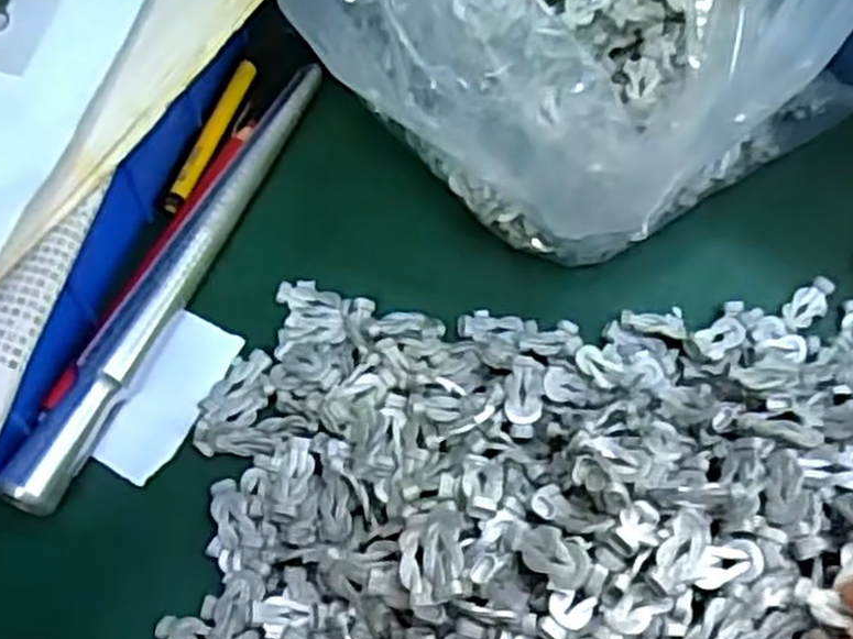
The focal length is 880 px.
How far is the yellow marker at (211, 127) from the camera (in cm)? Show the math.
Opposite edges: (251, 62), (167, 213)
True size parallel to the image plane ≈ 7.9 cm
Size in pixels = √((251 - 167)² + (213 - 62)²) = 173 px
Depth = focal length × true size / size in pixels = 880 × 7.9 / 173 = 40.2 cm
